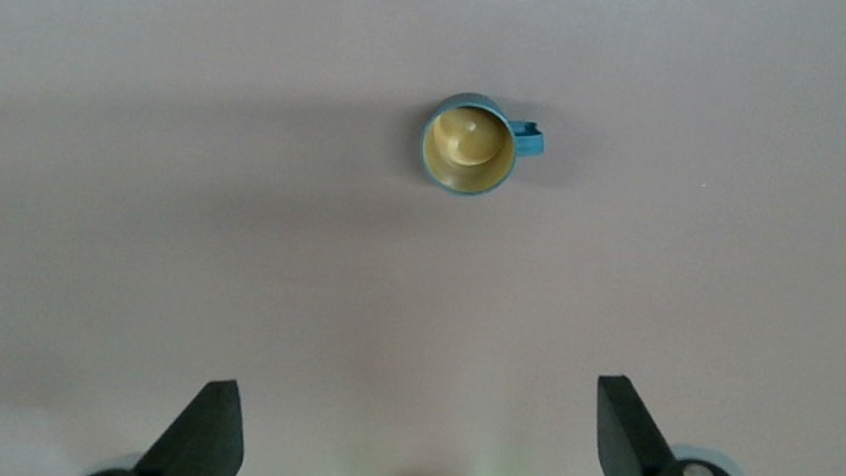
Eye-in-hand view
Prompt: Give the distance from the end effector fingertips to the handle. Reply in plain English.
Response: About 17.1 inches from the handle.

